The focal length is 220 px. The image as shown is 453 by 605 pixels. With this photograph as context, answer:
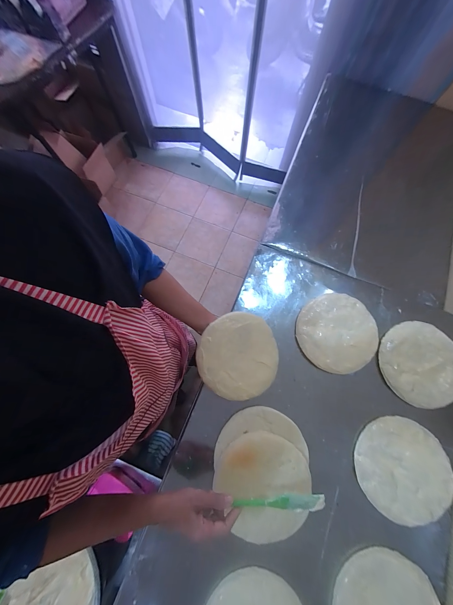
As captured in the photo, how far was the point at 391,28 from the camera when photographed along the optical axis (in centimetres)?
85.0

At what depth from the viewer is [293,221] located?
0.740 meters

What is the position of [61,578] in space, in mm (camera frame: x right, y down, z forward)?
(-436, 729, 571)

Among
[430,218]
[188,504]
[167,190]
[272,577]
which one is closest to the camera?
[188,504]

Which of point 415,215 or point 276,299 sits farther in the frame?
point 415,215

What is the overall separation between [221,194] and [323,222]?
113.0 centimetres

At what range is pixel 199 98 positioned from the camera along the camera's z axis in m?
1.760

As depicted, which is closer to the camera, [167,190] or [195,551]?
[195,551]

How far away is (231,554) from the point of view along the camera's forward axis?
0.448 metres

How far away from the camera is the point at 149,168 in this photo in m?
1.712

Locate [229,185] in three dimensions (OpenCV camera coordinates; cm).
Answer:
(2.3, -92.5, 170.9)

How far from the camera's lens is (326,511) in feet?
1.555

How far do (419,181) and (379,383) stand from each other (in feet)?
2.763

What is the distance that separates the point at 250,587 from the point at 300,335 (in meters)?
0.507

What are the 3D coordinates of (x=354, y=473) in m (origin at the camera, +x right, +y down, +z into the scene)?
(0.293, 0.390, 0.494)

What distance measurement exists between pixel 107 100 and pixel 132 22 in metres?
0.426

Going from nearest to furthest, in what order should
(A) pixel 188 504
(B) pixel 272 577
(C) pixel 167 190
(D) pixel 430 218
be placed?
1. (A) pixel 188 504
2. (B) pixel 272 577
3. (D) pixel 430 218
4. (C) pixel 167 190

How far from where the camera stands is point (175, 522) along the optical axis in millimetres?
351

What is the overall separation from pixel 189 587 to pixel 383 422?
0.519 m

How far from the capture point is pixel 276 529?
43.1cm

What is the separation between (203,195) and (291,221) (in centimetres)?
114.9

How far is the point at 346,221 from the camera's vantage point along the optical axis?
0.746 metres

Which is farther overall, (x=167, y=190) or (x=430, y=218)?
(x=167, y=190)
